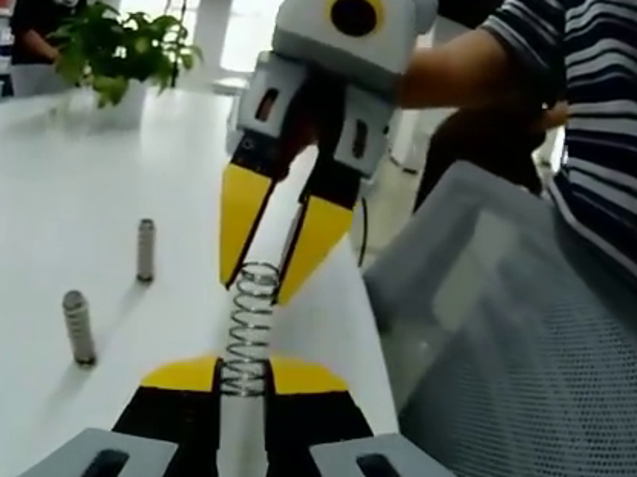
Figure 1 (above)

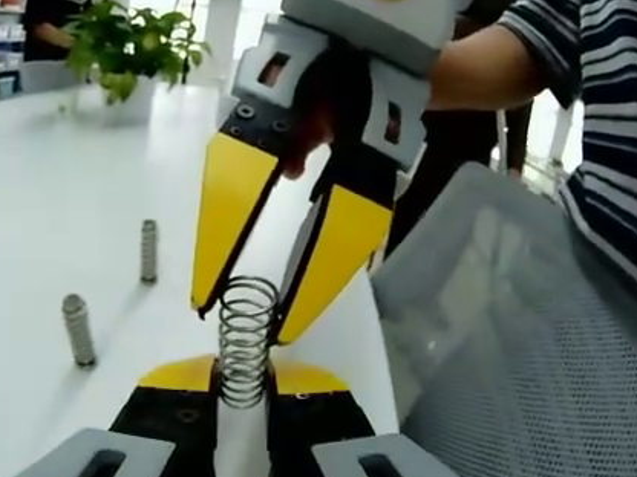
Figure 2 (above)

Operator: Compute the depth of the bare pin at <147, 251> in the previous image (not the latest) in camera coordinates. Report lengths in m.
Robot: approx. 0.233 meters
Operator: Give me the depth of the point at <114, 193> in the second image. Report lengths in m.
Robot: approx. 0.357 meters
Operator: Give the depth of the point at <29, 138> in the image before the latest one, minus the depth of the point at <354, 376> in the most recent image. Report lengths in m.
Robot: 0.231 meters
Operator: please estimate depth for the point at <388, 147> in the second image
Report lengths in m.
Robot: approx. 0.111 meters
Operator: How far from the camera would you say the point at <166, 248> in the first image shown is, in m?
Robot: approx. 0.298 meters
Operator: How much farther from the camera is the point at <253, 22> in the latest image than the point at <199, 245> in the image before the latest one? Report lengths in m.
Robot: 3.679 meters
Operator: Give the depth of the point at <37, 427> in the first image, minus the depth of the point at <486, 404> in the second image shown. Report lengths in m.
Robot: -0.087 meters
